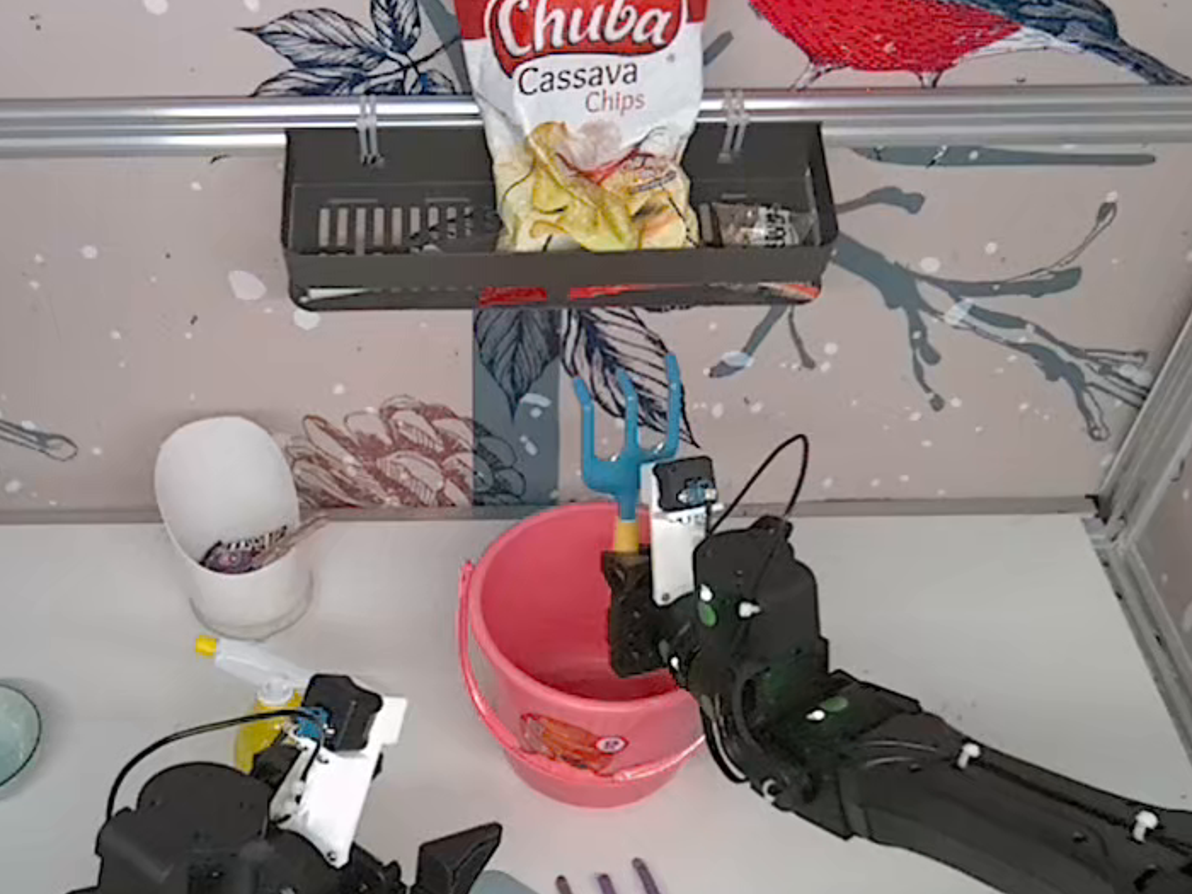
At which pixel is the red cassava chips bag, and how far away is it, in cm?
(588, 72), 83.5 cm
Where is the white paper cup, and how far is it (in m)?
(222, 479), 1.081 m
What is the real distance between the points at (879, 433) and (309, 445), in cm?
57.1
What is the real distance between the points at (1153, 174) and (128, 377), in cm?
91.1
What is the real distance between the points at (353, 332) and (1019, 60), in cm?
58.8
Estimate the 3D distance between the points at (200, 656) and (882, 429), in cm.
73.3
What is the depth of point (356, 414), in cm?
120.6
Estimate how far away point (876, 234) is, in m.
1.076
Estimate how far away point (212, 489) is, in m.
1.079
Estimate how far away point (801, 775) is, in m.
0.673
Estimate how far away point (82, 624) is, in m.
1.139
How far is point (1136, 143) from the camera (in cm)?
101.2
